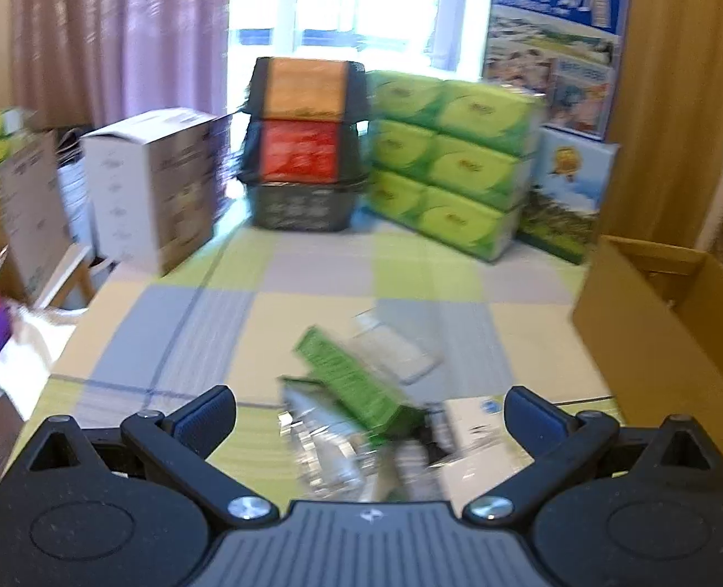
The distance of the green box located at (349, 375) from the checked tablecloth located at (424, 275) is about twenty-six centimetres.
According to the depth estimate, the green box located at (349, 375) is thirty-three centimetres from the camera.
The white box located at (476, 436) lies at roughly thirty-two centimetres from the camera.
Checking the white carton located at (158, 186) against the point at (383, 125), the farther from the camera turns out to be the point at (383, 125).
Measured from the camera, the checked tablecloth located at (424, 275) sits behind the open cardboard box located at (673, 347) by twenty-six centimetres.
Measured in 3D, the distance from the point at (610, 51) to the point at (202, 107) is one hundred twenty-nine centimetres.
